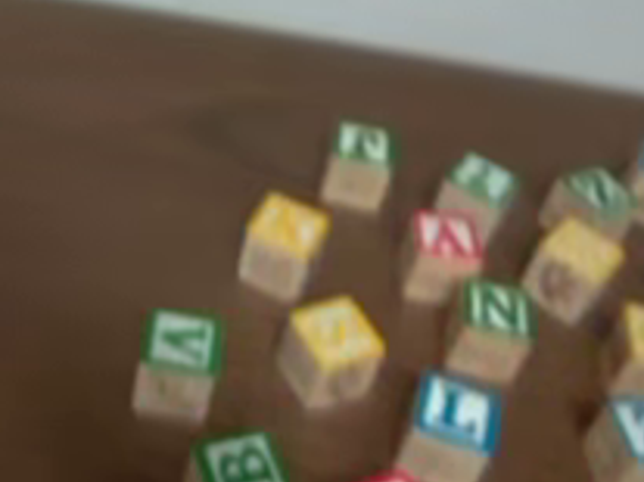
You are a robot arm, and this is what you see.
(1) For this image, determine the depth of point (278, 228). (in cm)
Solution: 46
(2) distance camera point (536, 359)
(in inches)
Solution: 19
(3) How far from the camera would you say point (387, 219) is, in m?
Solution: 0.52
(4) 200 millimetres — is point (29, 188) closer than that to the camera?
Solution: no
